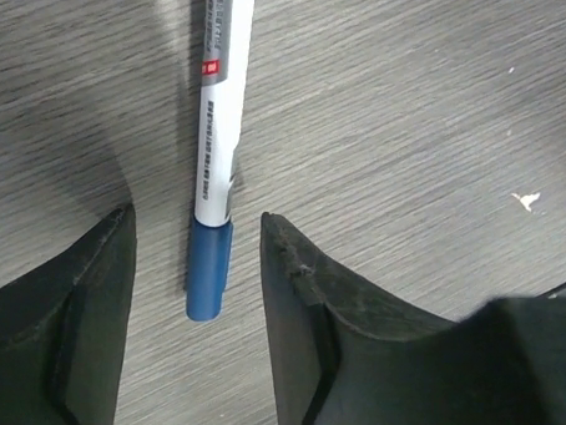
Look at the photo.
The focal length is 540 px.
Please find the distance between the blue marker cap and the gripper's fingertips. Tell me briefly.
0.4 in away.

